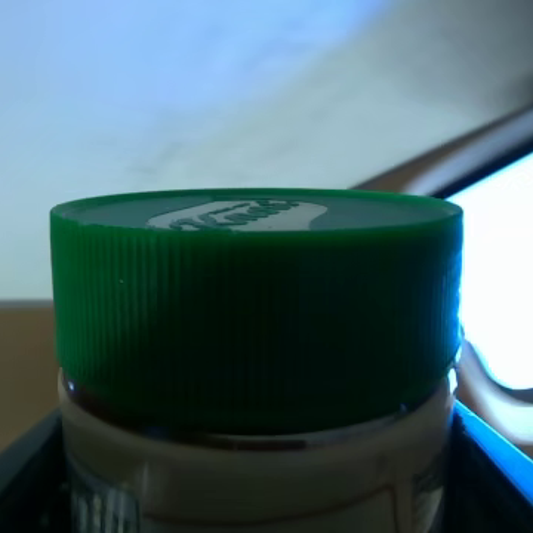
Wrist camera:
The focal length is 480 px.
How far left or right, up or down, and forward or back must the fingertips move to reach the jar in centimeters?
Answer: Expressed in the hand's own frame, the displacement to the jar is 0.2 cm right, 4.2 cm up and 2.0 cm back.
